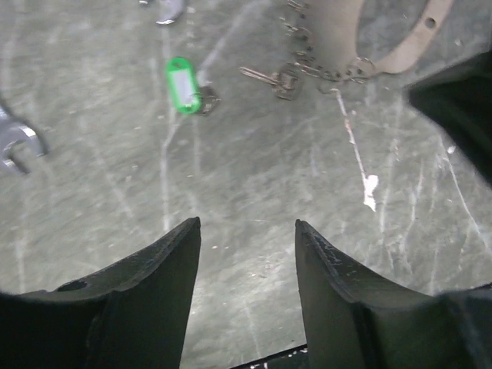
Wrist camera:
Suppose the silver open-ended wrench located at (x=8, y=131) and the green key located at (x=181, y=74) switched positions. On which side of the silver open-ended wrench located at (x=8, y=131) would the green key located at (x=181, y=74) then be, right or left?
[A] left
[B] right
[A] left
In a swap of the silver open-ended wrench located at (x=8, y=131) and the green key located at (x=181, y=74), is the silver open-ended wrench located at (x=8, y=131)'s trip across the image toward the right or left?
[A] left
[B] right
[B] right
